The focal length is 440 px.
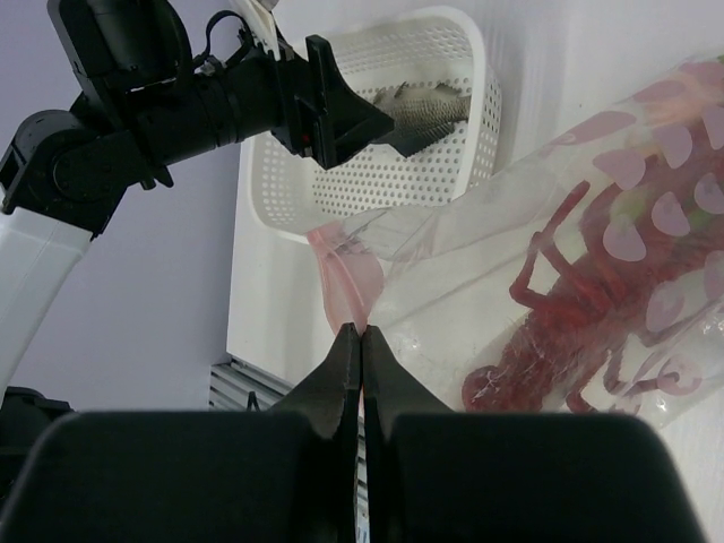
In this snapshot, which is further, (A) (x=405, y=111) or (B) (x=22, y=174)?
(A) (x=405, y=111)

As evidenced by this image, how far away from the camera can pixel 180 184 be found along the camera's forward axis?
2.544 ft

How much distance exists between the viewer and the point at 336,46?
20.43 inches

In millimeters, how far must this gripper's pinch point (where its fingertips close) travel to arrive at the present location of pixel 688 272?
248

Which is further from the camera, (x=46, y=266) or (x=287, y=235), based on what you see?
(x=287, y=235)

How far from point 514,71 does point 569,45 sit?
0.054 meters

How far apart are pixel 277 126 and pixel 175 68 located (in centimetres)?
9.0

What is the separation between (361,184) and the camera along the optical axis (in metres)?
0.580

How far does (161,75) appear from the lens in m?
0.299

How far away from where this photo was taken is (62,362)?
0.683 m

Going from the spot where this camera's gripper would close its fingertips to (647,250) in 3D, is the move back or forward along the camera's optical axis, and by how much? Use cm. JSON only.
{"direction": "forward", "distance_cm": 12.3}

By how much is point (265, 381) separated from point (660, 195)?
0.625m

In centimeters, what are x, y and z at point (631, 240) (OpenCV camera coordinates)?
(16.4, -2.2, 27.1)

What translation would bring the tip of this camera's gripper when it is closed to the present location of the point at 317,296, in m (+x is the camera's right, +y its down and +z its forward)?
(-0.070, 0.011, 0.497)

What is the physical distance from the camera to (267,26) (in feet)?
1.054

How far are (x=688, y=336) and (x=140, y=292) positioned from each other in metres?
0.757

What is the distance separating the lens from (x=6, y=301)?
0.296 metres

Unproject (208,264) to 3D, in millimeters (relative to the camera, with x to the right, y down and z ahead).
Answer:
(-298, -23, 834)

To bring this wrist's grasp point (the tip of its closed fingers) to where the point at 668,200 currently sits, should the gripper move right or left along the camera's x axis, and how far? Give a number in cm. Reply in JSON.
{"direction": "right", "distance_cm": 19.8}

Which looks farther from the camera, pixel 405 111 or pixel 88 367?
pixel 88 367

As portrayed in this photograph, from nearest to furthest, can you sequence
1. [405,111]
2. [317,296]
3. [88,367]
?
[405,111] < [317,296] < [88,367]

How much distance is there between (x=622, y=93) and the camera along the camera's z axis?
0.370m

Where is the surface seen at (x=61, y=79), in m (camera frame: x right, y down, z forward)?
(-0.440, -0.284, 0.632)

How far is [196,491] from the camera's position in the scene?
0.030 m

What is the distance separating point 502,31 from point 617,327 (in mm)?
333

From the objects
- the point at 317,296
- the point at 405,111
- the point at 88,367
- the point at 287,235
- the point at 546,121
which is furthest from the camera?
the point at 88,367

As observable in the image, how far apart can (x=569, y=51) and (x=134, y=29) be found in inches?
14.09
